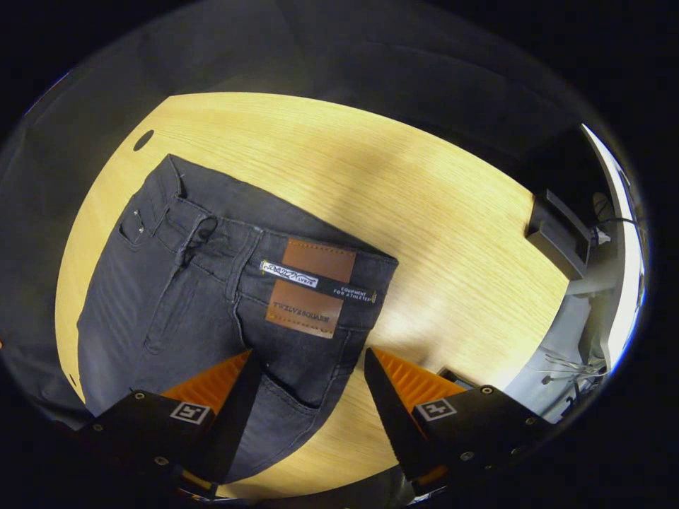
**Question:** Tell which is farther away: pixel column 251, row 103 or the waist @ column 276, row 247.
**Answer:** Pixel column 251, row 103

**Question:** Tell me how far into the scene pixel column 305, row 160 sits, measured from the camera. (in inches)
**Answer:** 7.8 inches

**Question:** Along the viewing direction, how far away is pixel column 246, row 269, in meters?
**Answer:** 0.169 meters

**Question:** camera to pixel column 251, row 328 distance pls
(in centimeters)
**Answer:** 16.1 centimeters

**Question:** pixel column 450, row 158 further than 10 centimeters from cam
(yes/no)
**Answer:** Yes

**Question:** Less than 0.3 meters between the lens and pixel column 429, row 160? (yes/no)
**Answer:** Yes

